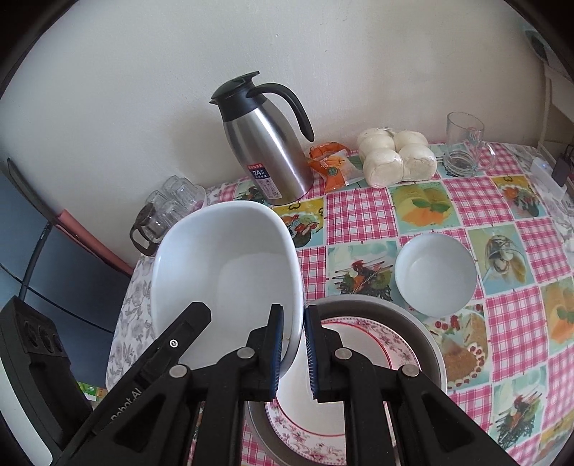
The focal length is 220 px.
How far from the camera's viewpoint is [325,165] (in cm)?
41.3

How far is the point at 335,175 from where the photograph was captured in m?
0.401

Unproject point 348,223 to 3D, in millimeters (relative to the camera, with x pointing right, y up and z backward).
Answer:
(100, 51, -371)

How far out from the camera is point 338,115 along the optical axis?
1.411 feet

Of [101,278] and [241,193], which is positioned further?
[101,278]

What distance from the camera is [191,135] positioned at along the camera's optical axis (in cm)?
50.2

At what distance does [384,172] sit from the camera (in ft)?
1.151

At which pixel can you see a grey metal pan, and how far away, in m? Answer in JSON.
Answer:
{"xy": [426, 351], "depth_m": 0.183}

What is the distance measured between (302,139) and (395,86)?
0.267 metres

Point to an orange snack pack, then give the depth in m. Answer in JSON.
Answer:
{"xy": [332, 165], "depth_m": 0.406}

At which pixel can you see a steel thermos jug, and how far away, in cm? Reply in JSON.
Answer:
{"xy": [273, 143], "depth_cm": 35.8}

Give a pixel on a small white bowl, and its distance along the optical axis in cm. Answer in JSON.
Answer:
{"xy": [436, 274], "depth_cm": 24.7}

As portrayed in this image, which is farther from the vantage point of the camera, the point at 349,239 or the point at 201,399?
the point at 349,239

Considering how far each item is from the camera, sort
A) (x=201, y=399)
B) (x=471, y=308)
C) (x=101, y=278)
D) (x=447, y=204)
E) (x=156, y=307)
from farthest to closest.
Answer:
(x=101, y=278) → (x=447, y=204) → (x=471, y=308) → (x=156, y=307) → (x=201, y=399)

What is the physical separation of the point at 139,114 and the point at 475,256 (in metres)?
0.839

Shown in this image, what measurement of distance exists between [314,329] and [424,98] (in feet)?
1.785

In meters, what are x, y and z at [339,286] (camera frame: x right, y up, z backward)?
(0.073, -0.050, -0.324)

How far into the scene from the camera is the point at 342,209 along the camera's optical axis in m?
0.394

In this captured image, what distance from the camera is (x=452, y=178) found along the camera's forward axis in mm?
335

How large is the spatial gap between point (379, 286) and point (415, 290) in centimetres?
6.0

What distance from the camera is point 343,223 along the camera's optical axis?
1.237ft

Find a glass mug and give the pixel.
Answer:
(465,143)
